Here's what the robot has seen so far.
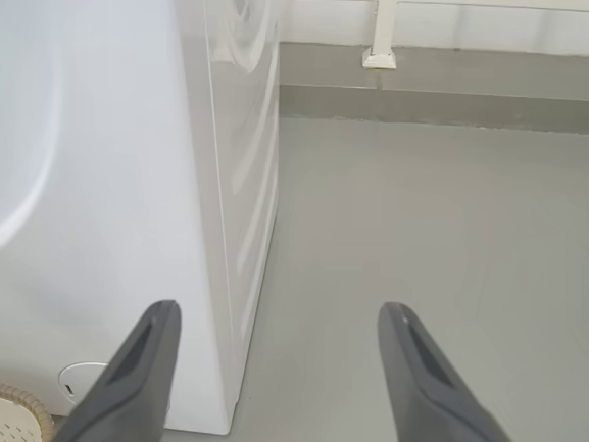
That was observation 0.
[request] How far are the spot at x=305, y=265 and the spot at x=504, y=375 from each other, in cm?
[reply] 26.5
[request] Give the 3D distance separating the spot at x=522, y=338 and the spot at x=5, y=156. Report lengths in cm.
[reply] 54.9
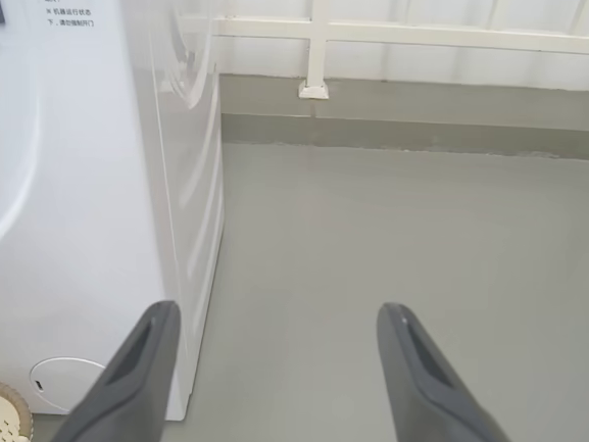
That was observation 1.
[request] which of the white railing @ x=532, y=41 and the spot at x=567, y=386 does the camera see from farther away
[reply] white railing @ x=532, y=41
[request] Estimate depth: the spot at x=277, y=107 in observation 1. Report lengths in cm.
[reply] 104.5
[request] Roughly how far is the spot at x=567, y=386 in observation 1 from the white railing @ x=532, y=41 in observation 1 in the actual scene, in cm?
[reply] 74.3
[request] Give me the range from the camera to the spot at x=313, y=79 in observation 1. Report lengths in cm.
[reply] 107.1
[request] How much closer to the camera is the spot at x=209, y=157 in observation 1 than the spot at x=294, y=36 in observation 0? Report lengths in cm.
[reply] 42.0
